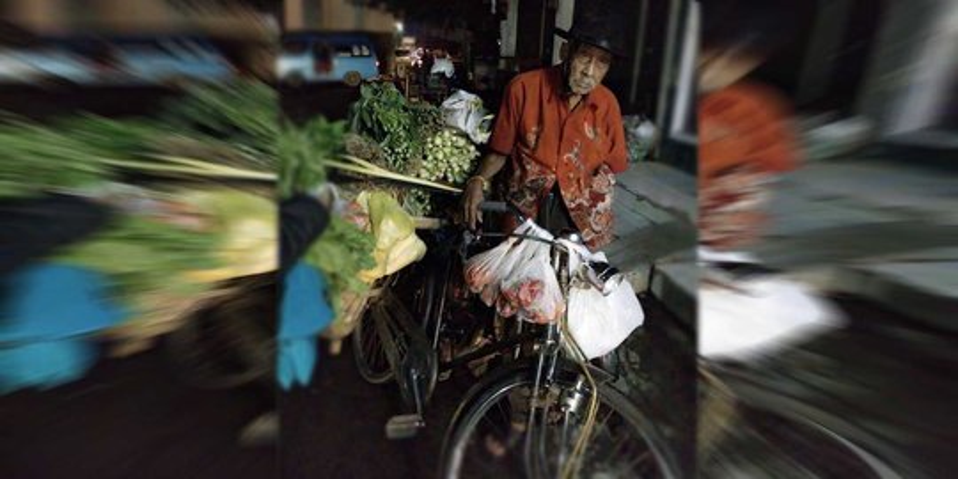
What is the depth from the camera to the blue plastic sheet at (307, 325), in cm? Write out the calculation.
Edges: (301, 260), (290, 388)
Actual size across the view ≈ 25.0 cm
Size in pixels = sqrt((301 - 290)^2 + (388 - 260)^2) = 128 px
Focal length ≈ 610 px
Distance from the camera = focal length * actual size / size in pixels = 610 * 25.0 / 128 = 119.1 cm
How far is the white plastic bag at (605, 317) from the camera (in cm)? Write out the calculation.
Edges: (607, 281), (607, 353)
Actual size across the view ≈ 16.0 cm
Size in pixels = 353 - 281 = 72 px
Distance from the camera = focal length * actual size / size in pixels = 610 * 16.0 / 72 = 135.6 cm
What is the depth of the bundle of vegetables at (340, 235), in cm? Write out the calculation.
Edges: (291, 124), (339, 315)
Actual size across the view ≈ 37.1 cm
Size in pixels = sqrt((339 - 291)^2 + (315 - 124)^2) = 197 px
Distance from the camera = focal length * actual size / size in pixels = 610 * 37.1 / 197 = 114.9 cm
